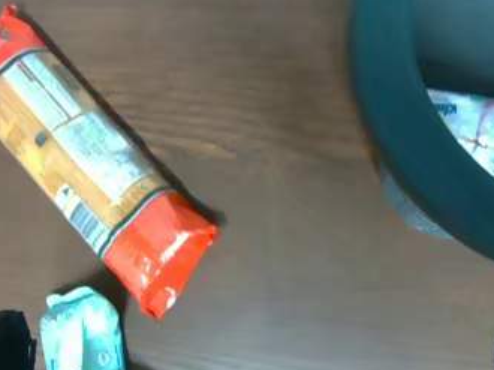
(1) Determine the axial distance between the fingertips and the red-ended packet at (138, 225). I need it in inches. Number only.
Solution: 9.6
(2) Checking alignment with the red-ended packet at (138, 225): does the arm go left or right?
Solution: left
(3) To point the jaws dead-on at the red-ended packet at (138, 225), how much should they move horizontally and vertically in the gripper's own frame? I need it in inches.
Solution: left: 3.7 and down: 5.2
